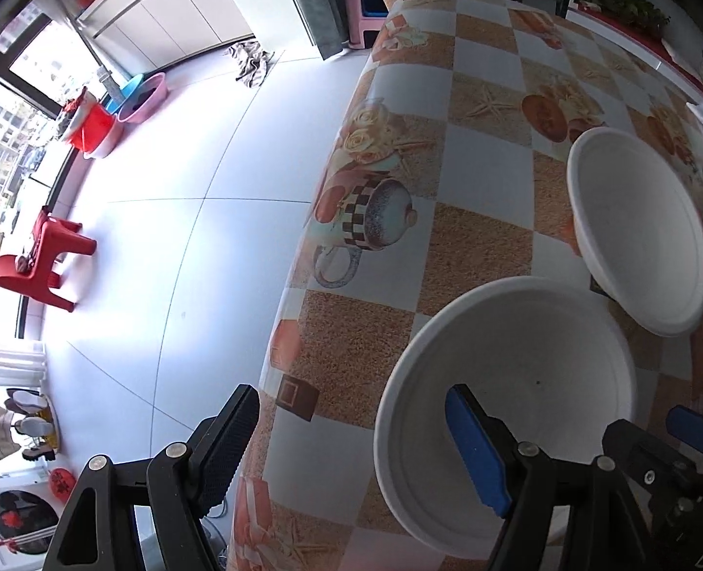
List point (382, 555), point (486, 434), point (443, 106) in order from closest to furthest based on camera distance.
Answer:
point (486, 434) → point (382, 555) → point (443, 106)

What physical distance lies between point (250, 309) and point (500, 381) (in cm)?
77.4

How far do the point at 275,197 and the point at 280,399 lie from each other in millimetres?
827

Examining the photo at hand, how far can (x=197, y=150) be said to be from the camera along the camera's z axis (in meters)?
1.021

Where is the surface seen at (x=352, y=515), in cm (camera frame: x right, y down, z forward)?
(0.0, 12.5, 12.8)

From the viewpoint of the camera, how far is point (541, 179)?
153 mm

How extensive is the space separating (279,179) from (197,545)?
3.170ft

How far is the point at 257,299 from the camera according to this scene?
0.820 m

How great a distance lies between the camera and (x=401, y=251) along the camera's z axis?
15.8 centimetres

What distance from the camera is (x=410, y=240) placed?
6.25 inches

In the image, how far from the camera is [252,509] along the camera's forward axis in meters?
0.140

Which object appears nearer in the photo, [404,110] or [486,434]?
[486,434]

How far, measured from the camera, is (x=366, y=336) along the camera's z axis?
152 millimetres

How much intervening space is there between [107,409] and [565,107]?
1535mm

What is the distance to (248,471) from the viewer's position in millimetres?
148

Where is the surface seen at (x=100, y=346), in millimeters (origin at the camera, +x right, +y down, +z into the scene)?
(-1080, 227, 922)

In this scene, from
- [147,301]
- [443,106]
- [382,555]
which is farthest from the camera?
[147,301]

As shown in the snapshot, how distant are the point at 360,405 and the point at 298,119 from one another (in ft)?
3.467

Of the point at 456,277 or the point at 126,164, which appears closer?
the point at 456,277

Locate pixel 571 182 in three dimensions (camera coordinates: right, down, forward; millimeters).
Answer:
(114, -58, 119)

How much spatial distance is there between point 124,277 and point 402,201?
123.4 centimetres

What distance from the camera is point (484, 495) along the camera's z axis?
65 mm

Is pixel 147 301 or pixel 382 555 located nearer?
pixel 382 555
